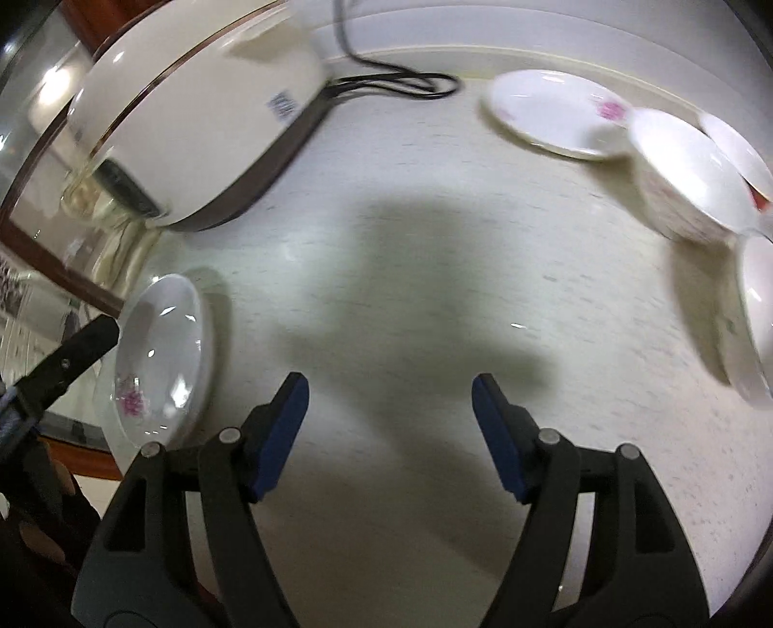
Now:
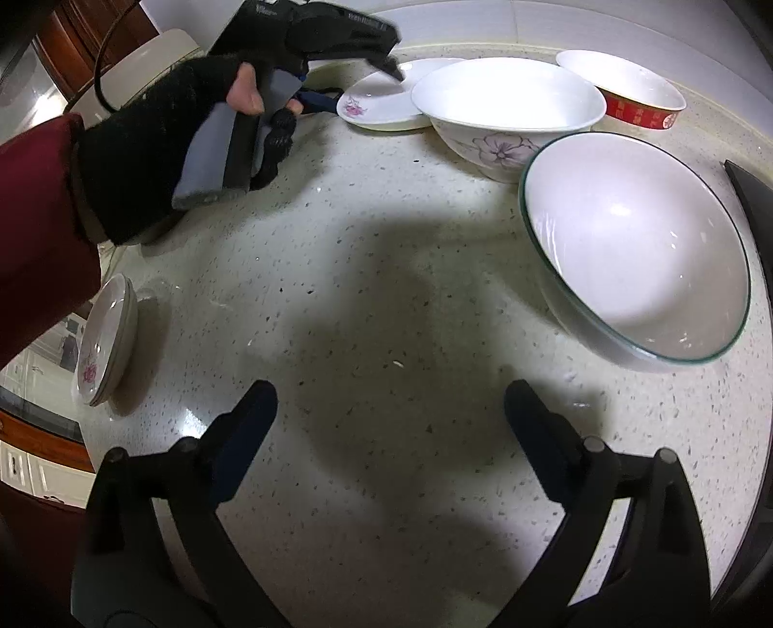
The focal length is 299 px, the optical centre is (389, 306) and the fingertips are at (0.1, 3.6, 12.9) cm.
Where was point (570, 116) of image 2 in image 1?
[727, 208]
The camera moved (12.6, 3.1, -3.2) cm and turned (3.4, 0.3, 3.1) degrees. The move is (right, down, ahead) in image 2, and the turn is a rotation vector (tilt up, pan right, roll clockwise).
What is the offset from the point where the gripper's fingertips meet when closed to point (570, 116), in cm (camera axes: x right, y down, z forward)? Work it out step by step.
Same point in image 1: (727, 208)
Lens distortion: too large to triangulate
Depth ≈ 11.4 cm
Right of the camera ≈ 9.8 cm
Down from the camera ≈ -10.2 cm
Offset = (right, down, depth) - fingertips = (9.8, -10.2, 11.4) - (0.1, 3.6, 12.9) = (9.7, -13.8, -1.5) cm
If I closed now, would that point be between the fingertips? no
